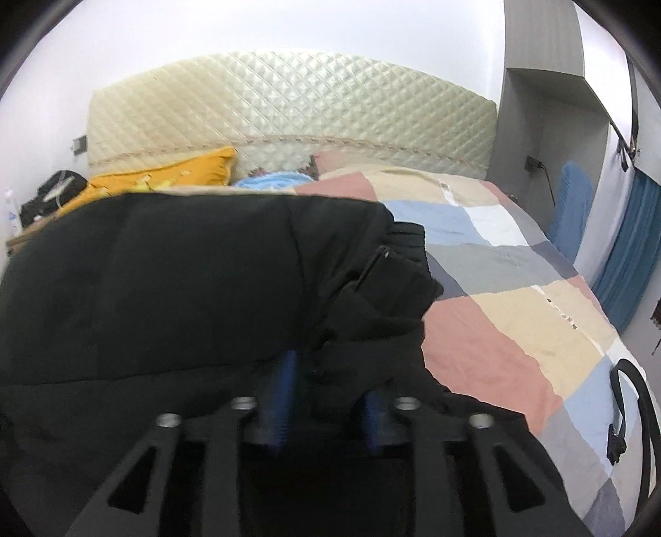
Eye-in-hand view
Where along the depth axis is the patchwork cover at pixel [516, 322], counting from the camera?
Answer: It's roughly 319 millimeters from the lens.
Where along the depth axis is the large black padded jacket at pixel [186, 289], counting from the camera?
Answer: It's roughly 107 millimeters from the lens.
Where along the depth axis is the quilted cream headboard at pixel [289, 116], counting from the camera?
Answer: It's roughly 706 millimeters from the lens.
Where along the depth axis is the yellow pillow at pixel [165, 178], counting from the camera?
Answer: It's roughly 539 millimeters from the lens.
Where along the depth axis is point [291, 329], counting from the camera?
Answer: It's roughly 129 millimeters from the lens.
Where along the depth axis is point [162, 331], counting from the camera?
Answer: It's roughly 97 millimeters from the lens.
